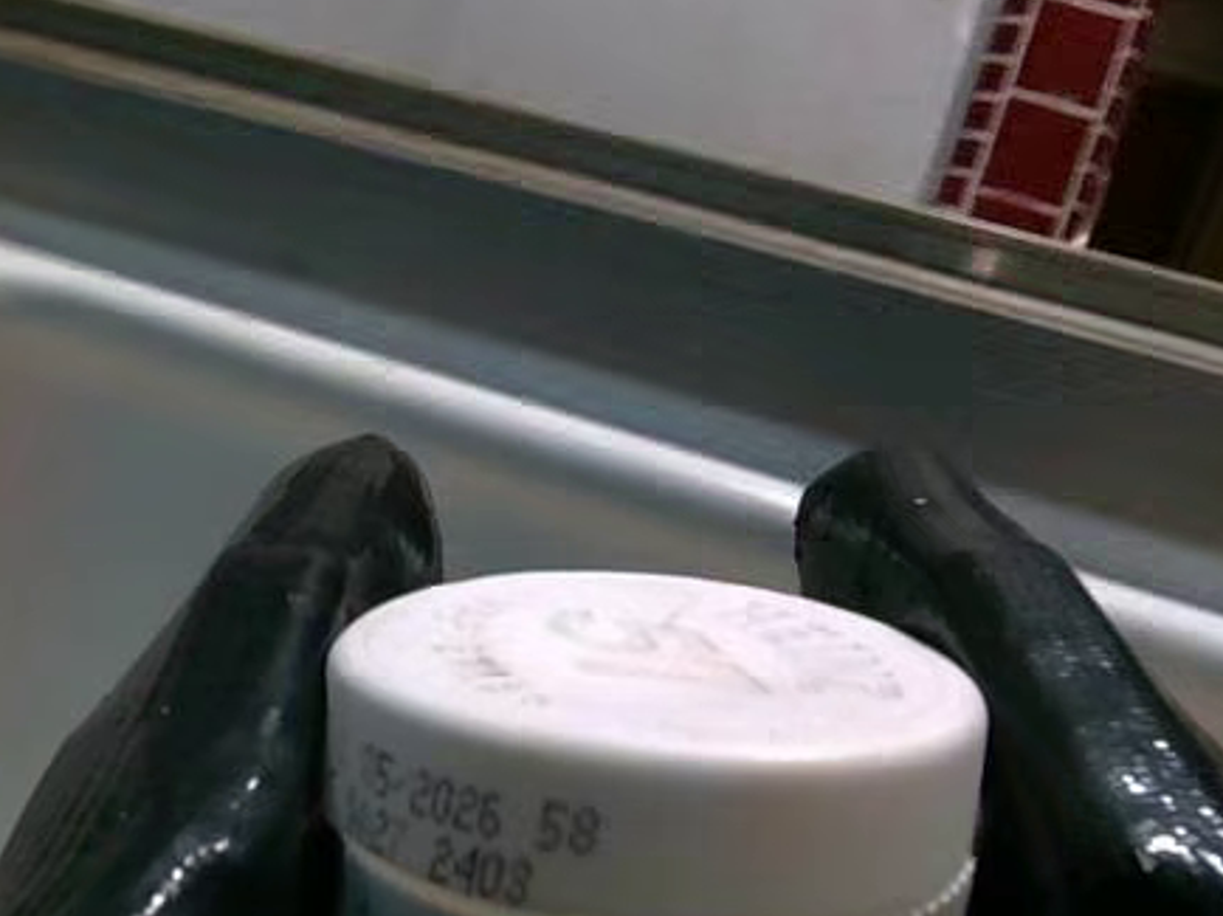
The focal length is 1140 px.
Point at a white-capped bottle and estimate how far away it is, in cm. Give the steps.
Location: (655, 832)
Edges: (342, 849), (973, 849)
Apparent span = 973 - 342 = 631 px
Physical span ~ 3.2 cm
Distance = focal length * physical span / apparent span = 1140 * 3.2 / 631 = 5.8 cm
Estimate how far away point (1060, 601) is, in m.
0.069
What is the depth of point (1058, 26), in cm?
56.0
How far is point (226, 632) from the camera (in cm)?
6.7
